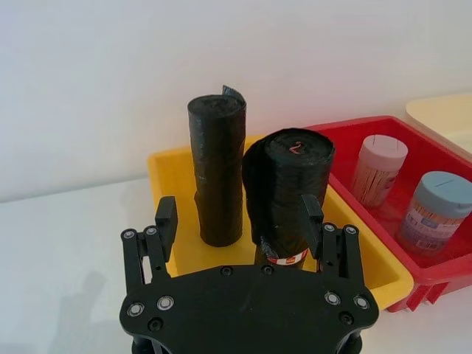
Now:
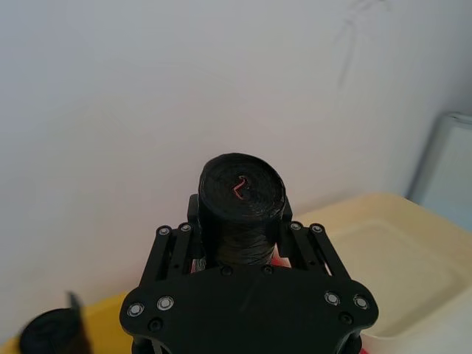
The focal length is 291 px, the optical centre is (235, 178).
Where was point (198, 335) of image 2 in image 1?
on the gripper
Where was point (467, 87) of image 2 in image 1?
out of view
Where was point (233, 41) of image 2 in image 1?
out of view
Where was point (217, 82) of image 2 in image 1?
out of view
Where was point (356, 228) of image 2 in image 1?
[462, 123]
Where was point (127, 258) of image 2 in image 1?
hidden
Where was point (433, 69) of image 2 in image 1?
out of view
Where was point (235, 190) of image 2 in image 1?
moved
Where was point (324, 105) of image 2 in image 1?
out of view
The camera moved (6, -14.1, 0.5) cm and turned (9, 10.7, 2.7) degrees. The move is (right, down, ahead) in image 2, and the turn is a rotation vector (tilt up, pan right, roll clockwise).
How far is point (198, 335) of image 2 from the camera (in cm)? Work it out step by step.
Match in image 1: it moves with the camera, so can't triangulate
Depth by eye ≈ 8.8 cm
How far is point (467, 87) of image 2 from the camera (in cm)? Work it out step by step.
Match in image 1: out of view, so can't triangulate
Depth by eye ≈ 70.1 cm
